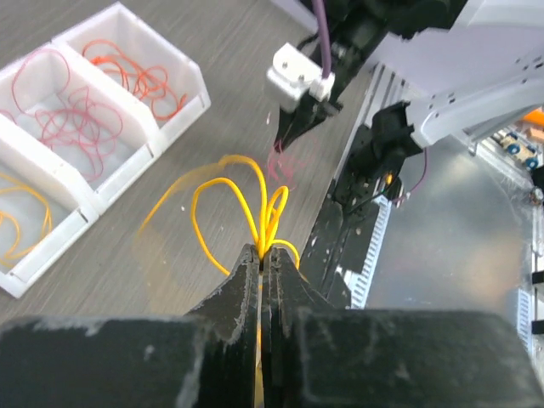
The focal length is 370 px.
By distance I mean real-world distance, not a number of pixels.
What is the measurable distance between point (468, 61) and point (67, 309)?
853mm

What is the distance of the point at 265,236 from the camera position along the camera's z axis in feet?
0.457

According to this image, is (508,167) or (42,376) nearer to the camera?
(42,376)

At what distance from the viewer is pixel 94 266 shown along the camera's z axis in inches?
17.57

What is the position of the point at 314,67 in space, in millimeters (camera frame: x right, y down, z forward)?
(40, -129, 348)

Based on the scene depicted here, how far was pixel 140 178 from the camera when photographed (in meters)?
0.512

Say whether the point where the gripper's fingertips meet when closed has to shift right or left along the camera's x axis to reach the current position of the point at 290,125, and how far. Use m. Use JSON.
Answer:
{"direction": "right", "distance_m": 0.025}

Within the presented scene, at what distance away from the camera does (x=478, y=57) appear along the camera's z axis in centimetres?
75.8

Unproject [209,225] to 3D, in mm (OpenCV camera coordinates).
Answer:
(-90, 31, 528)

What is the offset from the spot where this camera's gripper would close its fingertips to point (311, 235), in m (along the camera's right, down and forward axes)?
(0.067, 0.031, 0.445)

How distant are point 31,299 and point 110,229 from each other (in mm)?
114

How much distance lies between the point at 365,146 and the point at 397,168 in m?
0.070

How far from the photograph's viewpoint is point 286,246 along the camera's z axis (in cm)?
56.2

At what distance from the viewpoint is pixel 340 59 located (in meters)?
0.395

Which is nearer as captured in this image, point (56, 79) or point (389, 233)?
point (56, 79)

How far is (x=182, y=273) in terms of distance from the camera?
48.7 centimetres

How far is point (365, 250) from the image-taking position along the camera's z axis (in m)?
0.625

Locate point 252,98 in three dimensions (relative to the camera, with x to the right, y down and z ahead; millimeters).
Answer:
(-36, -189, 656)

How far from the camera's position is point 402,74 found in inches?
33.69

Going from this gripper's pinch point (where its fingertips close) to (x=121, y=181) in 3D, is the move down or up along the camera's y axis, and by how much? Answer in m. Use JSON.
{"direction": "up", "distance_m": 0.047}

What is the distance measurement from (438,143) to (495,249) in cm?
25.9

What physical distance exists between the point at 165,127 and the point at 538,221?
88.2cm

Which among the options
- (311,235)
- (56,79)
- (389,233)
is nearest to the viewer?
(56,79)

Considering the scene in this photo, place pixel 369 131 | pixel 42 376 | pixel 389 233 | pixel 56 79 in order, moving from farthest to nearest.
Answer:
1. pixel 369 131
2. pixel 389 233
3. pixel 56 79
4. pixel 42 376

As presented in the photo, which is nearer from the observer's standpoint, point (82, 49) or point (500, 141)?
point (82, 49)

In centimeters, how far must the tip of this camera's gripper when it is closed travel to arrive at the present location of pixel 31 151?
35.8

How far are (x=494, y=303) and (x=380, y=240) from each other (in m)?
0.280
